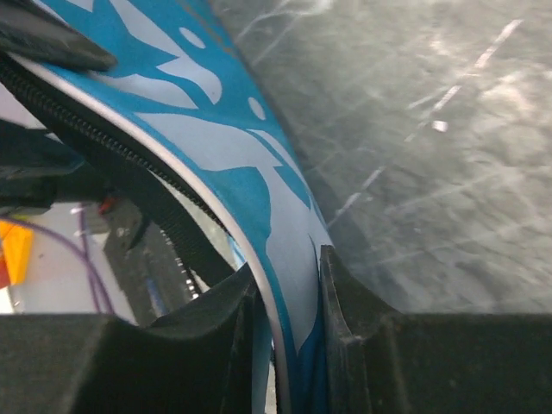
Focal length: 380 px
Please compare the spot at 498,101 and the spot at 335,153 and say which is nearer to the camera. Of the spot at 335,153 and the spot at 498,101, the one nearer the lens is the spot at 498,101.
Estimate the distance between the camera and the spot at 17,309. Seen from the camera, the spot at 17,309 lies at a depth of 79.9 centimeters.
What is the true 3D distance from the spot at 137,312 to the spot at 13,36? Taking depth into account, the spot at 137,312 and the spot at 13,36 are 38.9 centimeters apart.
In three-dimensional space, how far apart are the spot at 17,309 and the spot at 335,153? The segment joining the spot at 17,309 and the spot at 335,153 has a length of 81.8 centimeters.
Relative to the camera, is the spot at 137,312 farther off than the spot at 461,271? Yes.
